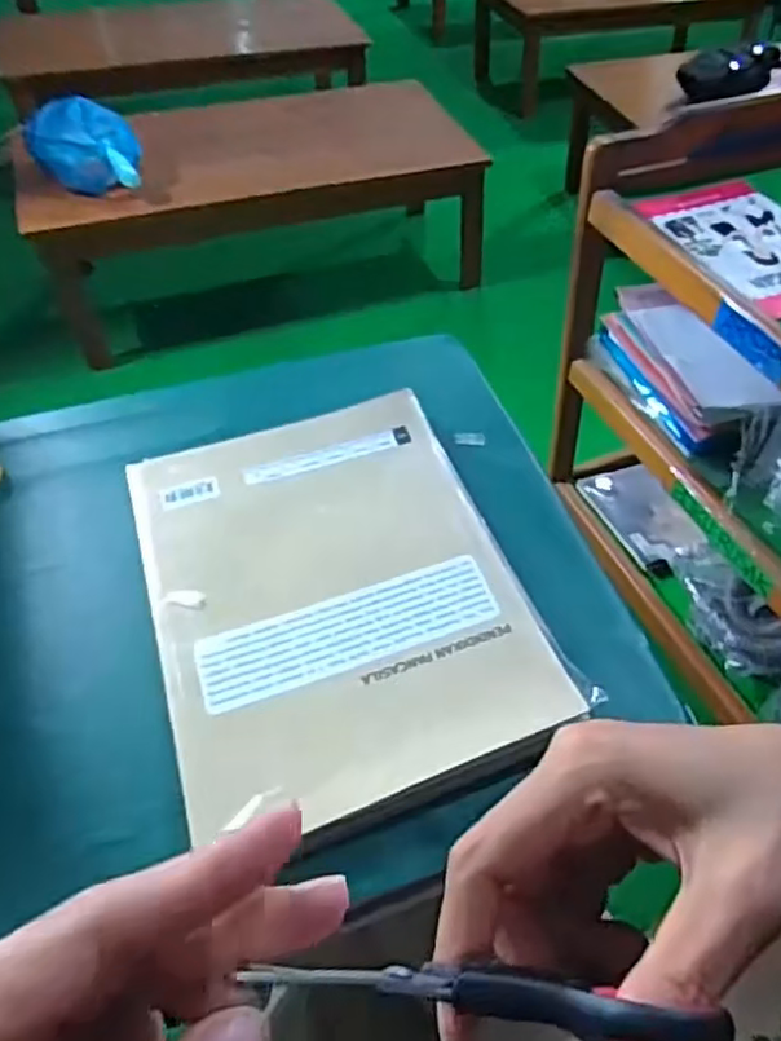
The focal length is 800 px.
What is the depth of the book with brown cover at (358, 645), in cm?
49.8
